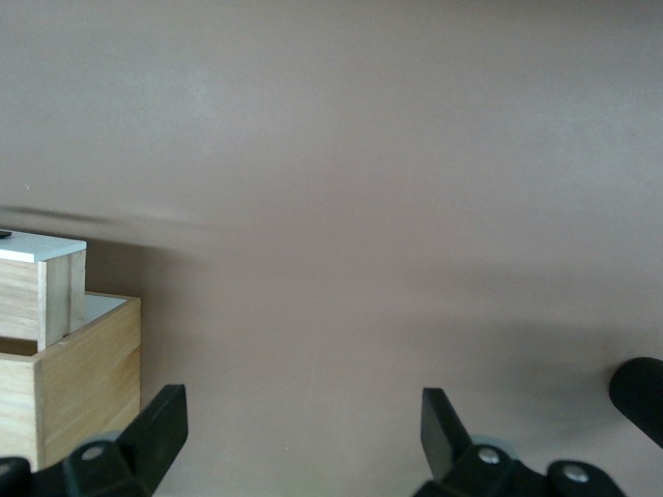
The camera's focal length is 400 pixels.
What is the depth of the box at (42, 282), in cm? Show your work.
Real size ~ 12.6 cm
Endpoints: (42, 235), (42, 349)
Size in the image = 349 - 235 = 114 px
Depth = focal length * real size / size in the image = 400 * 12.6 / 114 = 44.2 cm
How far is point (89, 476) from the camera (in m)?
0.097
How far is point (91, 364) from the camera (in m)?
0.485
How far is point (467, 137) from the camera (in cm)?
52.3
